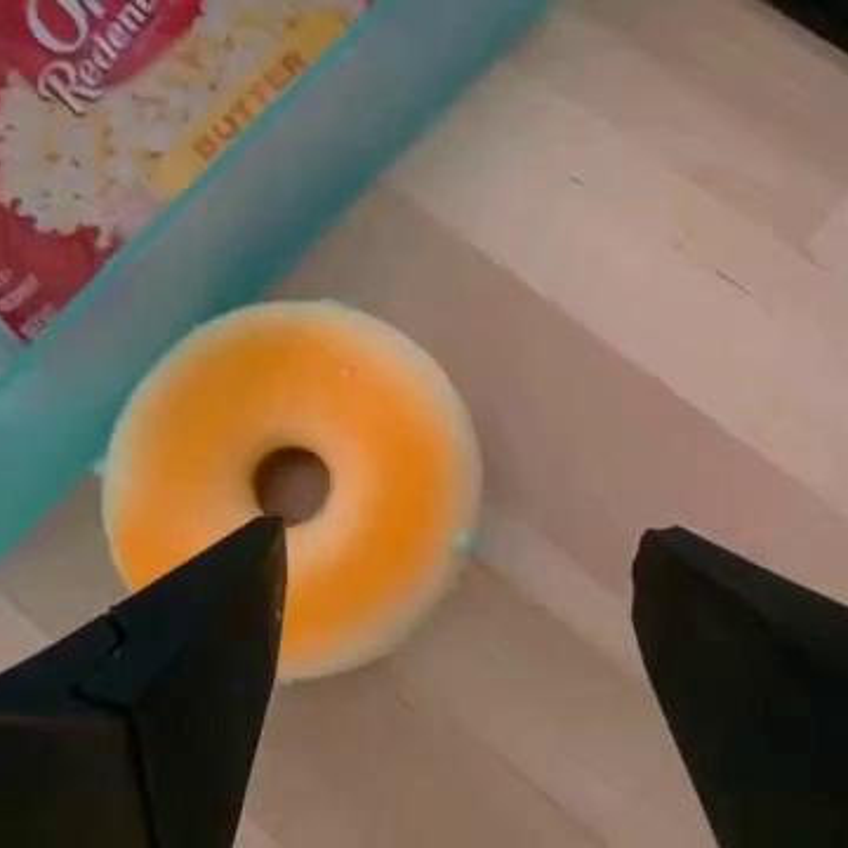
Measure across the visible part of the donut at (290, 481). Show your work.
Real size ≈ 7.9 cm
Opposite edges: (143, 384), (455, 574)
Apparent size = sqrt((455 - 143)^2 + (574 - 384)^2) = 365 px
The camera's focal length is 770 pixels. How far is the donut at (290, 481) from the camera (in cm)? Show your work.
Depth = focal length * real size / apparent size = 770 * 7.9 / 365 = 16.7 cm
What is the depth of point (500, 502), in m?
0.186
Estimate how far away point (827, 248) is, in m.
0.191
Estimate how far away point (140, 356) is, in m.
0.165
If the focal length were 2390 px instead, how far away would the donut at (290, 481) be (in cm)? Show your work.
Depth = focal length * real size / apparent size = 2390 * 7.9 / 365 = 51.7 cm
